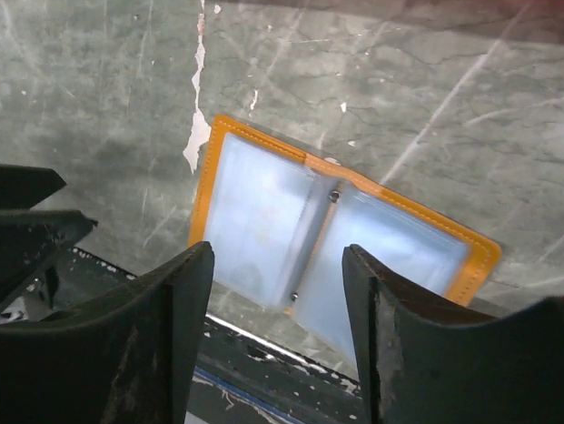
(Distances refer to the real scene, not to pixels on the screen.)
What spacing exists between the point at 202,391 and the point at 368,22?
0.938 feet

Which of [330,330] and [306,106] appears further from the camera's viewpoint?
[330,330]

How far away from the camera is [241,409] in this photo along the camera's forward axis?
27.9cm

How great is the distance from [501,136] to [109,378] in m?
0.16

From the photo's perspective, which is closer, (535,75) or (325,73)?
(535,75)

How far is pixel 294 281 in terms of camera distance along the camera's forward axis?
20.6 cm

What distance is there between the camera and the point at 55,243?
0.17 metres

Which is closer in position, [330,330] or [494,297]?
[494,297]

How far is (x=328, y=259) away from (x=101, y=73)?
0.18 m

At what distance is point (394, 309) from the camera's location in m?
0.08

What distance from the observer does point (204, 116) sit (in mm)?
204

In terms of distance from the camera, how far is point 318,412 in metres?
0.25

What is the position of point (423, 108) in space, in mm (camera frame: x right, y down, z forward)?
(63, -46, 156)

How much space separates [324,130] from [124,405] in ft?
0.47

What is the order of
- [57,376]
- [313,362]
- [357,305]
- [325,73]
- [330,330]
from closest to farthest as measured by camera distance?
[57,376], [357,305], [325,73], [330,330], [313,362]

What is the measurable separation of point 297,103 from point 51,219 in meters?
0.13

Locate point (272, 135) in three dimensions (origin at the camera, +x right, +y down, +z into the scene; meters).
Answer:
(-0.005, -0.041, 0.191)

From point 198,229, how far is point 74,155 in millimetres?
115

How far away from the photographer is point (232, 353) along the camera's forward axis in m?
0.27

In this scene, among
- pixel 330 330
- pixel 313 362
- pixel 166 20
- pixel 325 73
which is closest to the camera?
pixel 325 73

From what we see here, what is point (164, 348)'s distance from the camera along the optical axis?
93mm

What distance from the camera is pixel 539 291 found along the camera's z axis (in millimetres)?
163

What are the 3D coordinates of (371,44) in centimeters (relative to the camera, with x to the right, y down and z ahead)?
(4.0, -7.4, 15.5)
